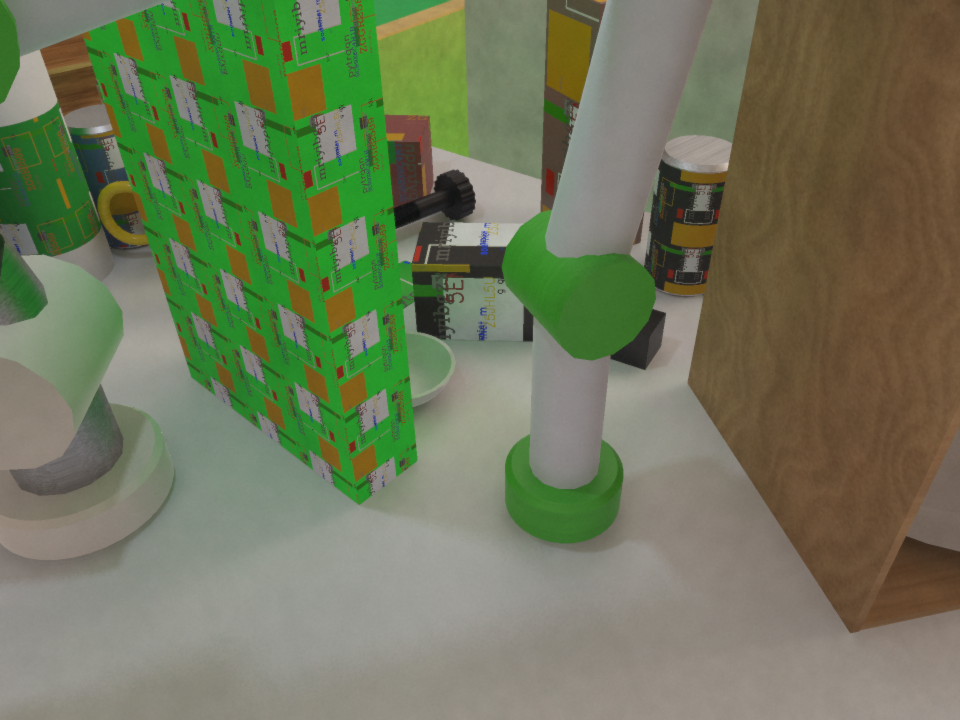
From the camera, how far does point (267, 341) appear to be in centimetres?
47.9

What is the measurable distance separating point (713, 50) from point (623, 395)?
0.569 m

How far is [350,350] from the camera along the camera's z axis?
437mm

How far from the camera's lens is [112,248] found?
768mm

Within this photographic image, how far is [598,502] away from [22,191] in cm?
52.3

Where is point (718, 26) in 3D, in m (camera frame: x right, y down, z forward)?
(0.281, -0.394, 0.932)

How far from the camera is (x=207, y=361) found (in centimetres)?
56.7

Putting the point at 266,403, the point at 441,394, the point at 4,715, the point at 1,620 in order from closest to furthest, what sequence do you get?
the point at 4,715
the point at 1,620
the point at 266,403
the point at 441,394

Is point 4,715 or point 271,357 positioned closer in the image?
point 4,715

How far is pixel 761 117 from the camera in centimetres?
44.0

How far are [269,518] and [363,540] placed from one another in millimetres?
64

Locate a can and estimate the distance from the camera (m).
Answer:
[686, 213], 0.631 m

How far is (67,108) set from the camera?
2.195 m

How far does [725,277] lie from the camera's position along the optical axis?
1.671 ft

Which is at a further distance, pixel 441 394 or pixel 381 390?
pixel 441 394

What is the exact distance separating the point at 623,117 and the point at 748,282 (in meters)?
0.186

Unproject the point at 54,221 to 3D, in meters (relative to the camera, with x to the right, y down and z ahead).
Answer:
(-0.358, -0.117, 0.665)

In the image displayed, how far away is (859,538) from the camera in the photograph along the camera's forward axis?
0.406 metres
